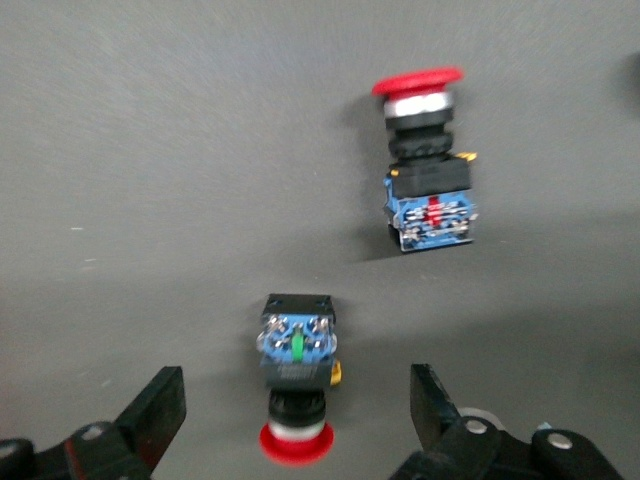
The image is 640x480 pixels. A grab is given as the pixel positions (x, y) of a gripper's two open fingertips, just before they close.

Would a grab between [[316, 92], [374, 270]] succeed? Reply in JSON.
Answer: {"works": false, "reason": "slips"}

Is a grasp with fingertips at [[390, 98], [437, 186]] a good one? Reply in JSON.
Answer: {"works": false, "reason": "too_narrow"}

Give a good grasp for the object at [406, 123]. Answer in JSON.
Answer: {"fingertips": [[358, 175], [474, 153]]}

